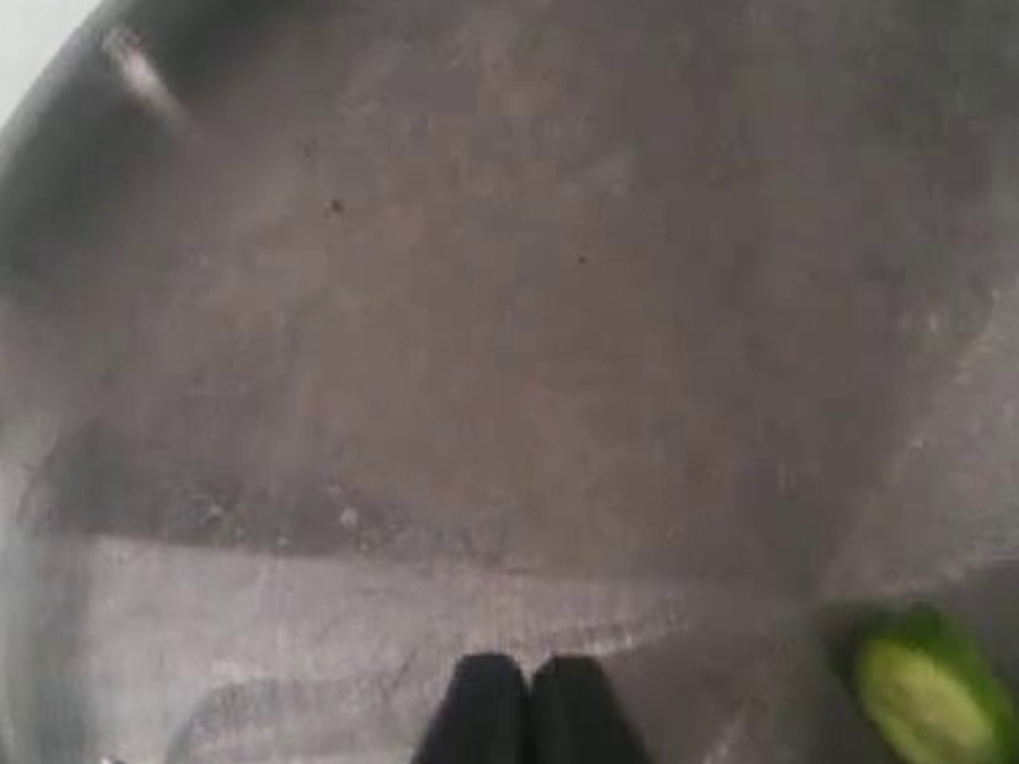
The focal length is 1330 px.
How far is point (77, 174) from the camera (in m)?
0.191
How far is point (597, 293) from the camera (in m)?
0.201
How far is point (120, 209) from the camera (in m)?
0.192
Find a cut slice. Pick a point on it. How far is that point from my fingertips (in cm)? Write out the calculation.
Where the fingertips would meet: at (530, 756), depth ≈ 12.0 cm
Cut slice: at (936, 697), depth ≈ 18.8 cm
Ahead = object depth − fingertip depth = 18.8 − 12.0 = 6.8 cm
Right of the fingertips ≈ 5.8 cm
Down from the fingertips ≈ 1.0 cm
Total distance = √(ahead² + right² + down²) = √(6.8² + 5.8² + 1.0²) = 9.0 cm
